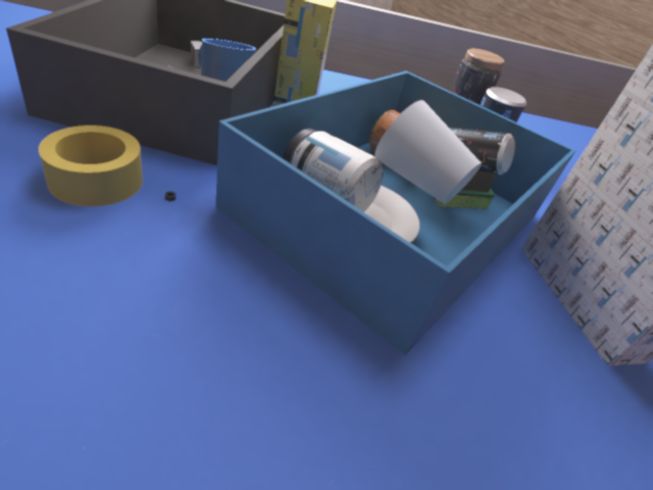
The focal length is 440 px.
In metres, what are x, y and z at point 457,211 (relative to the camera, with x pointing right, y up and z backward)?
(0.199, 0.050, -0.673)

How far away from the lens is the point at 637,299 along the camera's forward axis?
0.465 meters

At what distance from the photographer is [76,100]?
61.6 centimetres

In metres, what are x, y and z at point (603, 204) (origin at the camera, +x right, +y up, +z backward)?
(0.316, 0.046, -0.506)

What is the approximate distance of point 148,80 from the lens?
0.579m

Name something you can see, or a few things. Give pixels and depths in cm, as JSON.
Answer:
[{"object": "jar", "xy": [337, 166], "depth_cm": 52.3}, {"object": "cup", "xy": [427, 152], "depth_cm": 50.0}]

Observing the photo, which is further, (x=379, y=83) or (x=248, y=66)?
(x=379, y=83)

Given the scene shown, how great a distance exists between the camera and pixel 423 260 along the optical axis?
38.7 centimetres

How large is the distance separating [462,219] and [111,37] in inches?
26.40

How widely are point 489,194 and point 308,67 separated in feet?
1.201

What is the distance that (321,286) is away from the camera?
19.47 inches

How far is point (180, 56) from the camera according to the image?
0.911 m

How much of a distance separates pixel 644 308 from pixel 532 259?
169 mm

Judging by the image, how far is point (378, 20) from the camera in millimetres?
1128

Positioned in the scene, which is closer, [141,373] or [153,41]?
[141,373]

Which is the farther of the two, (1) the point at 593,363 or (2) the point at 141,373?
(1) the point at 593,363

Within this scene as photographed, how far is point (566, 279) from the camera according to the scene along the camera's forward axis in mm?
555

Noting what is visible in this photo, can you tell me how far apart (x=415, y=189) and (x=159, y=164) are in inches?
15.04
